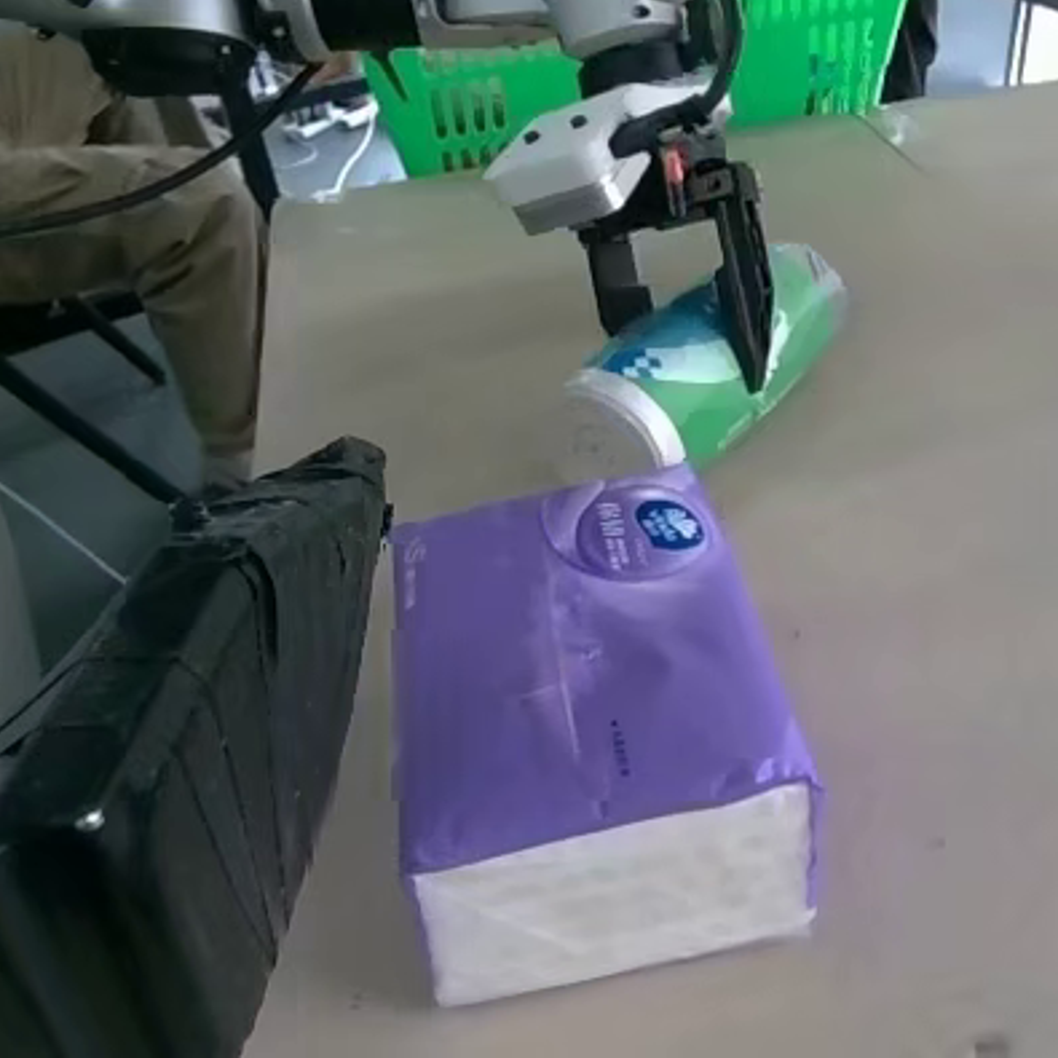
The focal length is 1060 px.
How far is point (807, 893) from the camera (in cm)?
24.2
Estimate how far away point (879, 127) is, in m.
0.674
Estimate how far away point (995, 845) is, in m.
0.267
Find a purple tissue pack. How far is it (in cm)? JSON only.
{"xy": [606, 783], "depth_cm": 22.3}
